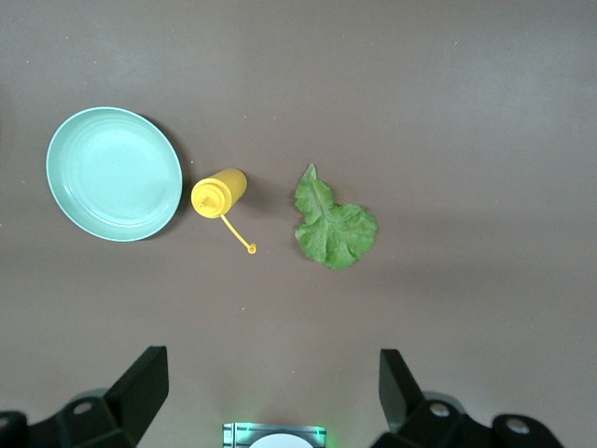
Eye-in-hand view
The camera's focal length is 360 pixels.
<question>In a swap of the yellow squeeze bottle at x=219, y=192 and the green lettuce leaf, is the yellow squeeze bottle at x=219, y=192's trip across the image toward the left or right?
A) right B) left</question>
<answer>A</answer>
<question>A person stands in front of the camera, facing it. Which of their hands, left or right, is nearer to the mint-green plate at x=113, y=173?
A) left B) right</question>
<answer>B</answer>
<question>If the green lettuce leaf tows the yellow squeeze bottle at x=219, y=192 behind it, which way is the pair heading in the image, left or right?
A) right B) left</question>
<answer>A</answer>
